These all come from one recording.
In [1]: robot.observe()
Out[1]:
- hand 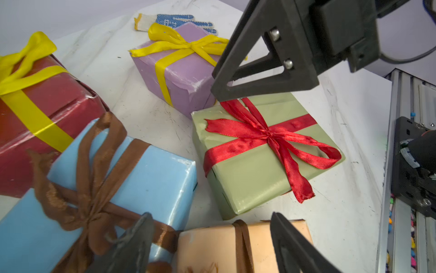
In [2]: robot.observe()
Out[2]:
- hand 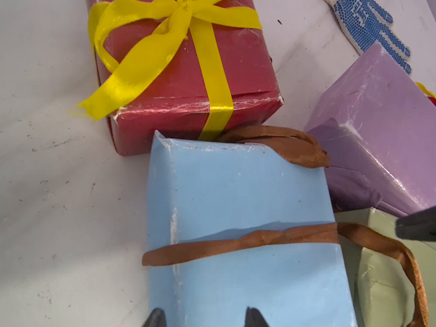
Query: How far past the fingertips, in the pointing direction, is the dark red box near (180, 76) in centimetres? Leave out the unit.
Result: 11.5
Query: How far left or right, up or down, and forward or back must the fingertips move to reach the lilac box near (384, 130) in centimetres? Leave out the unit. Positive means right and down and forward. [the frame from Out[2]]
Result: +16.8, -3.6, +16.0
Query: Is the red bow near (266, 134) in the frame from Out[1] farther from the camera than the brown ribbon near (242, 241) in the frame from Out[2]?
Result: Yes.
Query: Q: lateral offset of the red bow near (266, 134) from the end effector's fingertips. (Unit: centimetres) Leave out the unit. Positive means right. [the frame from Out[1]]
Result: +6.7
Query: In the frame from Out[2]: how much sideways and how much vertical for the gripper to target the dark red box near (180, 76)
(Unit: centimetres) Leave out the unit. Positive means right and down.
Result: -2.0, -8.1
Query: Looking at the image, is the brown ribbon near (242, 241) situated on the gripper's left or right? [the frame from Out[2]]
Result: right
